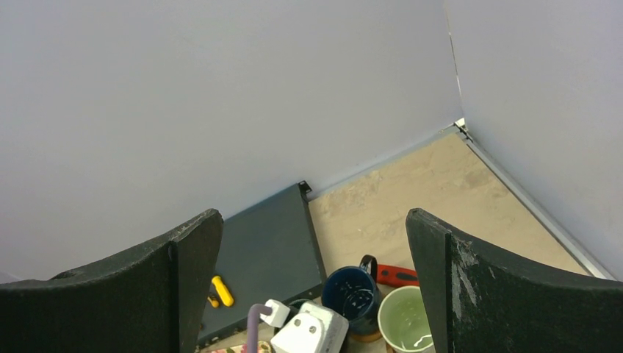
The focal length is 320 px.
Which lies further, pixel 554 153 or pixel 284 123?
pixel 284 123

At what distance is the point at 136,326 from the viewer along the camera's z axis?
7.9 cm

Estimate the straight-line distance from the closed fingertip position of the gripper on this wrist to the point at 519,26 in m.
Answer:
0.43

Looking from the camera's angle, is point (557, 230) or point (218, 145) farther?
point (218, 145)

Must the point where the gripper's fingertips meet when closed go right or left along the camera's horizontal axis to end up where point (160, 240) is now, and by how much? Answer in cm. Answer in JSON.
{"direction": "left", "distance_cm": 4.9}

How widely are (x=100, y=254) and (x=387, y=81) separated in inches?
33.06

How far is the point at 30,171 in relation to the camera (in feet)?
2.17

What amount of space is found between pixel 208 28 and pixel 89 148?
0.36 meters

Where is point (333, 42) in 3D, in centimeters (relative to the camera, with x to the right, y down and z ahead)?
(2.9, -26.3, 59.9)

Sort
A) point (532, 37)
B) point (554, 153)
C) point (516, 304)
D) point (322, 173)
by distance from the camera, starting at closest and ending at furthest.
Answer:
point (516, 304) < point (532, 37) < point (554, 153) < point (322, 173)

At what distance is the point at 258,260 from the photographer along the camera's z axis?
26.84 inches

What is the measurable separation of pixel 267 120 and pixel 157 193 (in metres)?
0.32

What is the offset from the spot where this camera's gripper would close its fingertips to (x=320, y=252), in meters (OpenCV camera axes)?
(0.008, 0.134, 0.525)

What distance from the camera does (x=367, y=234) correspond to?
0.66 m

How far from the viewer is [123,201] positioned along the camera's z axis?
744mm

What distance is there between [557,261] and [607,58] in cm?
30.2

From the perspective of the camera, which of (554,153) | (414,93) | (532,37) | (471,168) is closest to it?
(532,37)

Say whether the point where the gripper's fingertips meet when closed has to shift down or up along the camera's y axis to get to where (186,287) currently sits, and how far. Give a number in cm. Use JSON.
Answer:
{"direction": "down", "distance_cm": 2.1}

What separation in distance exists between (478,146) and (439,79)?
176 millimetres

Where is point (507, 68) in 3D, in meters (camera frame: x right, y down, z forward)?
(0.289, -0.172, 0.481)

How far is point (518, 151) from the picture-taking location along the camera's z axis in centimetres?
56.2

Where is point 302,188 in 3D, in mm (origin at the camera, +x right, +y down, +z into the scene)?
(-38, 17, 789)

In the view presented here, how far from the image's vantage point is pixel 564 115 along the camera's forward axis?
1.328 feet

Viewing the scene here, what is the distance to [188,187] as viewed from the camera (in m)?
0.75

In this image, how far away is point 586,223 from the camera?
1.526ft

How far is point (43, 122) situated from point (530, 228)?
90.1cm

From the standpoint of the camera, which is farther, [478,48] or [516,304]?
[478,48]
